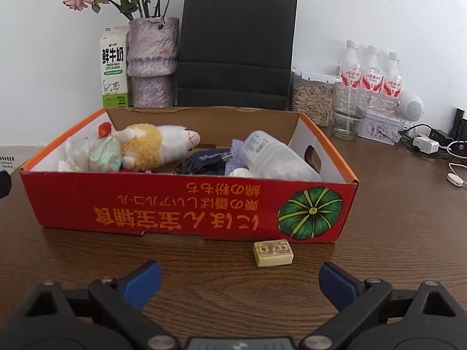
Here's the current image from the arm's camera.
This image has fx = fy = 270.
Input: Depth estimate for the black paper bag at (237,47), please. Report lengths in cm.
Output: 50.7 centimeters.
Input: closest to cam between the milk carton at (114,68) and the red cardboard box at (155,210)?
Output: The nearer one is the red cardboard box.
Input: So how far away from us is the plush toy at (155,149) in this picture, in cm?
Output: It's about 29.8 centimeters away.
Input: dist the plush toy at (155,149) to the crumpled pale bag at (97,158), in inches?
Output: It comes to 2.8 inches.
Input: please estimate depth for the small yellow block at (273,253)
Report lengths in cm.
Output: It's roughly 22.3 centimeters from the lens.
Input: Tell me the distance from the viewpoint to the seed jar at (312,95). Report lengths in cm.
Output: 55.1 centimeters, roughly.
